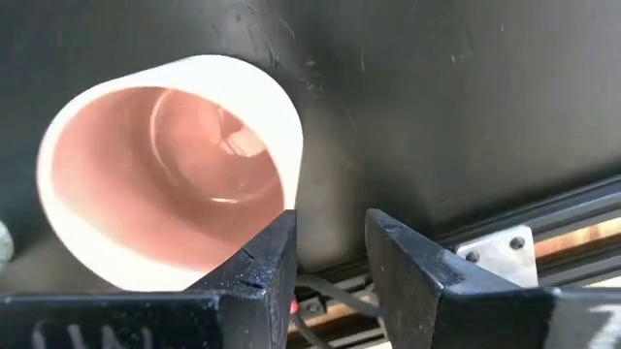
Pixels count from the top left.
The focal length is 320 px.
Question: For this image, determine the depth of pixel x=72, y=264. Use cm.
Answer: 23.4 cm

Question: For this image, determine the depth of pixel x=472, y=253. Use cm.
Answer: 20.8 cm

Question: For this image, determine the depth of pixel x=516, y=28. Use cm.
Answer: 17.6 cm

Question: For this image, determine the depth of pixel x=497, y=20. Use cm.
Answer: 17.4 cm

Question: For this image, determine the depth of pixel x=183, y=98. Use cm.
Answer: 17.9 cm

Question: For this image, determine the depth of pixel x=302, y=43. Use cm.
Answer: 17.7 cm

